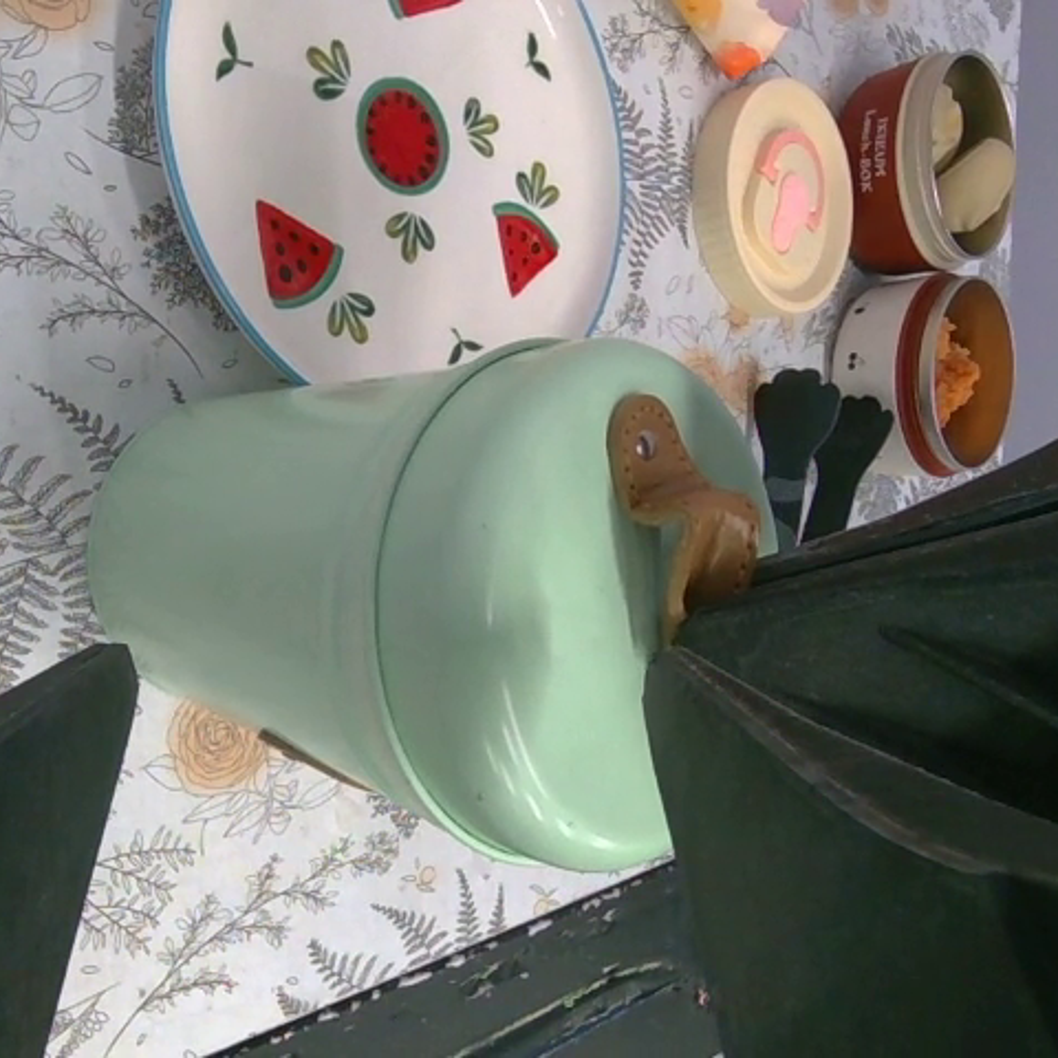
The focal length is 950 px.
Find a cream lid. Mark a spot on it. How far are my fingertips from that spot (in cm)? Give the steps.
Where the fingertips would meet: at (389, 659), depth ≈ 14.9 cm
Cream lid: at (772, 195), depth ≈ 46.6 cm
Forward = object depth - fingertip depth = 46.6 - 14.9 = 31.7 cm
Right of the fingertips ≈ 18.4 cm
Down from the fingertips ≈ -18.9 cm
Total distance = sqrt(forward^2 + right^2 + down^2) = sqrt(31.7^2 + 18.4^2 + (-18.9)^2) = 41.2 cm
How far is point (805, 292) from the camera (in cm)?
49.2
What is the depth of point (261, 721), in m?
0.229
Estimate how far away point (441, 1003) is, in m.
0.393
